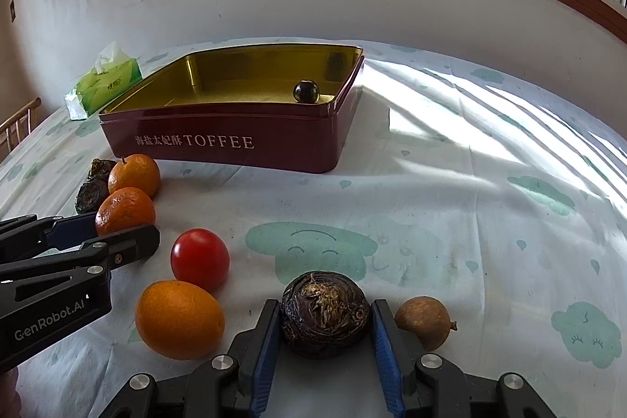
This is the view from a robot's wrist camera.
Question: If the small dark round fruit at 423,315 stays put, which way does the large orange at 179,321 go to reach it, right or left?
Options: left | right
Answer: right

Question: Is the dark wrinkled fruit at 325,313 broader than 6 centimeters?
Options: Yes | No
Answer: No

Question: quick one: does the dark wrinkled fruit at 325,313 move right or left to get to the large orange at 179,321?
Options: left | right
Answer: left

